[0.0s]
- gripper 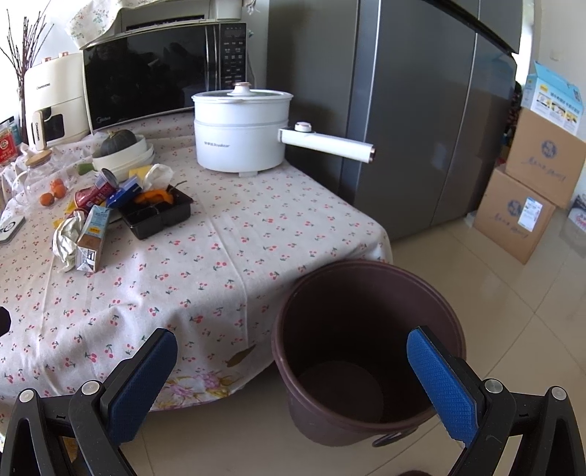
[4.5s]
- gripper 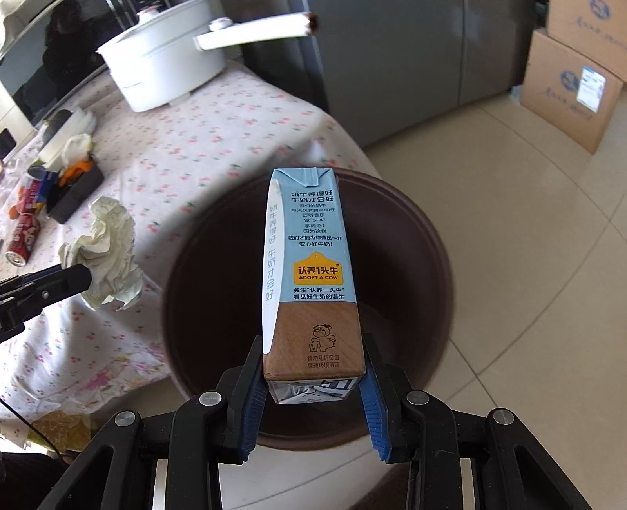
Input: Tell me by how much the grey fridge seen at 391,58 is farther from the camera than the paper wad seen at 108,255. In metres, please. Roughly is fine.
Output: 0.29 m
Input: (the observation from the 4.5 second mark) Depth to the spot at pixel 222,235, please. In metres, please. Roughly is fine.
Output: 0.29 m
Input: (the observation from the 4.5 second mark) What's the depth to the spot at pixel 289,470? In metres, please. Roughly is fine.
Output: 0.36 m
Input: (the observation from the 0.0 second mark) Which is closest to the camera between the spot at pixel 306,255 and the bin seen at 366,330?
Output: the spot at pixel 306,255
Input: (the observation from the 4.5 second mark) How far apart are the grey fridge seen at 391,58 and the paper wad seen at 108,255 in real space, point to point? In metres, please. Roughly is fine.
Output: 0.60 m
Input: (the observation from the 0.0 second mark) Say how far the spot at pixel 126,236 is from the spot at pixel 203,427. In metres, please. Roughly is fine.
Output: 0.42 m
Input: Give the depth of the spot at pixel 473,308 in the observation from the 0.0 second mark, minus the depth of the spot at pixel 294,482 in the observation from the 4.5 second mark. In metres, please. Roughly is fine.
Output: 0.27 m
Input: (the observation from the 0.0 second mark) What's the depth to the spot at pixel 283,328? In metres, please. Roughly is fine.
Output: 0.31 m
